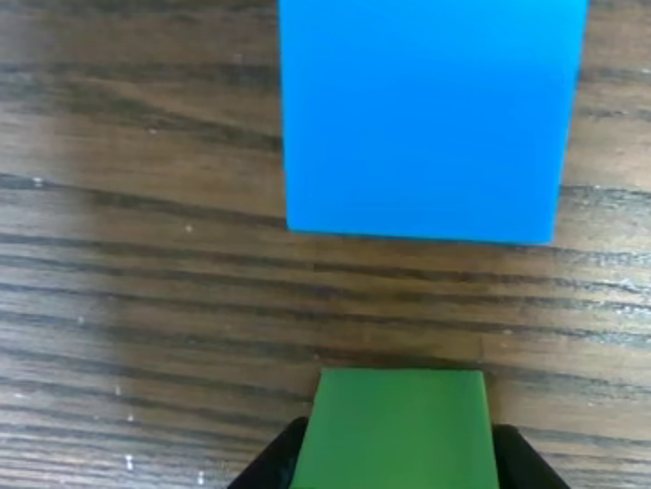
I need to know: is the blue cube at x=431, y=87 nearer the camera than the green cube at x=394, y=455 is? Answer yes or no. yes
